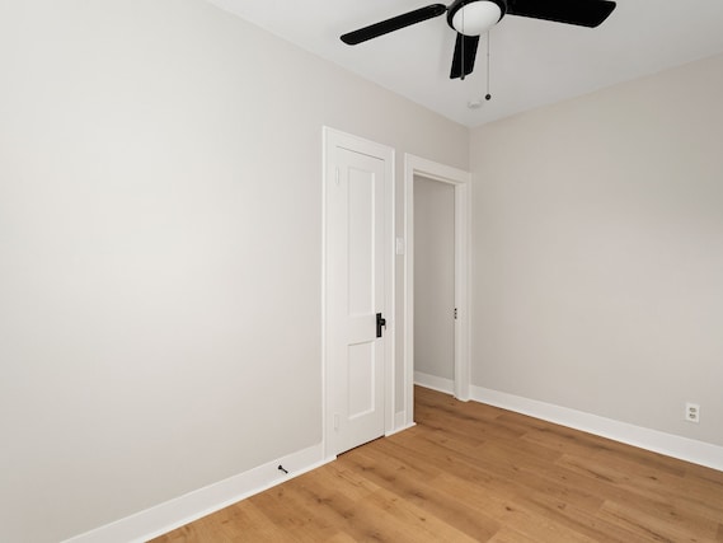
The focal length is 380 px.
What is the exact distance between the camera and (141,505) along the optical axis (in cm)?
194

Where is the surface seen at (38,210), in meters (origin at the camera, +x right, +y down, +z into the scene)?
(-1.38, -0.26, 1.68)

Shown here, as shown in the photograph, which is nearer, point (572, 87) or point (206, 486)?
point (206, 486)

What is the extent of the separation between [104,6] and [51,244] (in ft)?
3.72

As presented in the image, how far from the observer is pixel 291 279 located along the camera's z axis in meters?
2.50

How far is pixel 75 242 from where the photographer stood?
1.77 meters

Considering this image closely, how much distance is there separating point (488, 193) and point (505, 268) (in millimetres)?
786

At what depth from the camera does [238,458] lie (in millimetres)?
2267

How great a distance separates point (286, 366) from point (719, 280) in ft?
9.83

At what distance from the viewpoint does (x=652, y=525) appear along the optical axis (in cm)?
196

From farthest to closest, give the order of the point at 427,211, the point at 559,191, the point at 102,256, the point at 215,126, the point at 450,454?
the point at 427,211
the point at 559,191
the point at 450,454
the point at 215,126
the point at 102,256

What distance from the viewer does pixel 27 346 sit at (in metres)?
1.66

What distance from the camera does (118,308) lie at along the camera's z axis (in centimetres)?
188

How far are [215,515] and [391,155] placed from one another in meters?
2.70

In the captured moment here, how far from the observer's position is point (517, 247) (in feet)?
11.8

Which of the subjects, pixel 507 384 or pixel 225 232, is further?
pixel 507 384

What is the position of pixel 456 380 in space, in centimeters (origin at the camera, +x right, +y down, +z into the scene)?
(101, 115, 397)

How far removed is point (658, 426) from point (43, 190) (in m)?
4.06

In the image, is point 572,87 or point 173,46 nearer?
point 173,46

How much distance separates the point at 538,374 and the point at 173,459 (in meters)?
2.99

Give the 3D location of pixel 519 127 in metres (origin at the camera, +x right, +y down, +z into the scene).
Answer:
(1.51, -1.37, 3.58)

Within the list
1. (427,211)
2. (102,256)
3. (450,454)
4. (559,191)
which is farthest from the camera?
(427,211)

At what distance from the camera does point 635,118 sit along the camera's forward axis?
2882mm
